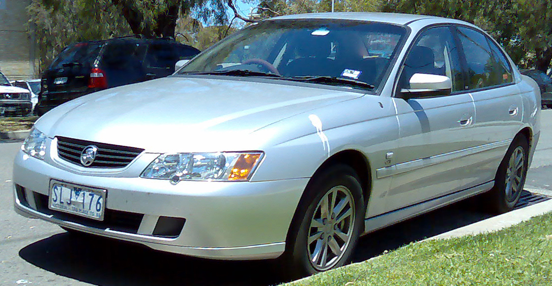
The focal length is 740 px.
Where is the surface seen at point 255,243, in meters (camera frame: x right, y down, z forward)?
(-0.10, 0.52, 3.79)

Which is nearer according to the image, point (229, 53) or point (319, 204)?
point (319, 204)

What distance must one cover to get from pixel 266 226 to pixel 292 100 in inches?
34.7

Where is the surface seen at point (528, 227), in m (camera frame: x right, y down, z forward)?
(1.75, 0.59, 5.11)

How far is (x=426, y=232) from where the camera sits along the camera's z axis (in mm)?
5793

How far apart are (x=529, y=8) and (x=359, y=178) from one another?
33387 millimetres

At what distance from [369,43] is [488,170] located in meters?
1.59

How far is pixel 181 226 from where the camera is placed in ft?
12.1

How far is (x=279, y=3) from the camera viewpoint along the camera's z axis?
49.2 m

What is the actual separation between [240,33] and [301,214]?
2392 mm

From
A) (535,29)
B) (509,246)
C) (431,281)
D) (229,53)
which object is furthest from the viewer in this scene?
(535,29)

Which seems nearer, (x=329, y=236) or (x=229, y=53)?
(x=329, y=236)

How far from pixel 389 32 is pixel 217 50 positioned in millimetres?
1374

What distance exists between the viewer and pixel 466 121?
5367 mm

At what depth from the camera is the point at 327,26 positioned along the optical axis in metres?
5.38

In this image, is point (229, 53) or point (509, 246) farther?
point (229, 53)

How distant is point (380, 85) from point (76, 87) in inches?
373

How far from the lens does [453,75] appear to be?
18.3 feet

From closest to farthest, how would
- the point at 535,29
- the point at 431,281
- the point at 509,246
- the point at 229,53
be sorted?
the point at 431,281 → the point at 509,246 → the point at 229,53 → the point at 535,29

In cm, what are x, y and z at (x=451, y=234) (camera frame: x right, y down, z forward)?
(114, 60, 479)

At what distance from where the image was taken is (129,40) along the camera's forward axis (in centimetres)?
1337

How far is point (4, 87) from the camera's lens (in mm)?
19172

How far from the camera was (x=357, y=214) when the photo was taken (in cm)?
439
